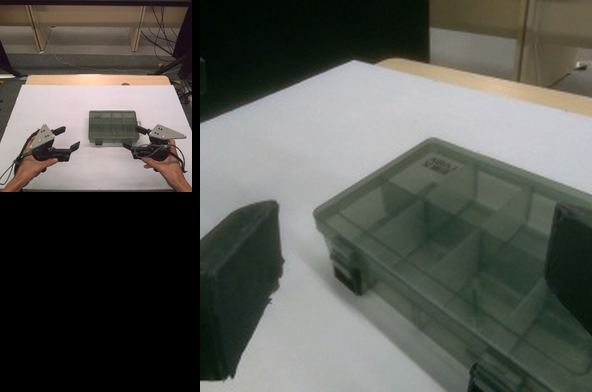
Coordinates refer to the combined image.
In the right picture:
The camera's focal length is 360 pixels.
[request] How far away does the box at <476, 246> sit from the point where this was shot?
[reply] 23.0 cm
[request] how far apart the box at <476, 246> and pixel <298, 304>
[reply] 12.8 cm
[request] I want to know how far pixel <458, 363> is from the camera.
[reply] 20.2 cm
[request] What's the length of the vector from pixel <458, 363> to pixel <458, 95>?
[reply] 37.4 cm
[request] depth from camera for pixel <529, 38>
[reply] 171.1 cm
[request] camera to pixel <571, 144> distance pls
[reply] 37.0 cm
